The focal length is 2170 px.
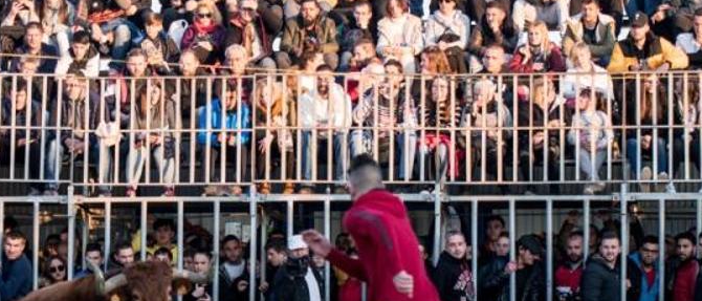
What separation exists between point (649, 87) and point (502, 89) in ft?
4.96

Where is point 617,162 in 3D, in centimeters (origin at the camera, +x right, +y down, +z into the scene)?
(274, 12, 2239)

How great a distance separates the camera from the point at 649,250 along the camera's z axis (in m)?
21.4

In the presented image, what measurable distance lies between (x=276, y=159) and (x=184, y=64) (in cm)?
138

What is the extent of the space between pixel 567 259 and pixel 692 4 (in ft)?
12.3

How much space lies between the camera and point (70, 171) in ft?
73.1

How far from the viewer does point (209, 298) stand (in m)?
21.8

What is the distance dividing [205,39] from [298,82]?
1930 mm

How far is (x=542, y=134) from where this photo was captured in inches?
867

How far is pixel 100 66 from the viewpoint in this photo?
23.6 metres

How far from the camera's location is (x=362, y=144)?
22.1m

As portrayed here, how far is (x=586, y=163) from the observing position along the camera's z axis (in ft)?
72.3

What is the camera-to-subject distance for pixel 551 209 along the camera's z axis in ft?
71.3

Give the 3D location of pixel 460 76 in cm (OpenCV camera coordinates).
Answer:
(110, -75, 2192)

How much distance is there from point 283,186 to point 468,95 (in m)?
2.18

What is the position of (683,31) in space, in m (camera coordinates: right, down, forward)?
(3.57, -1.27, 23.38)

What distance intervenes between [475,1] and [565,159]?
2.67m

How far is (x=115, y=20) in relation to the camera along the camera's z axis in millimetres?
24494
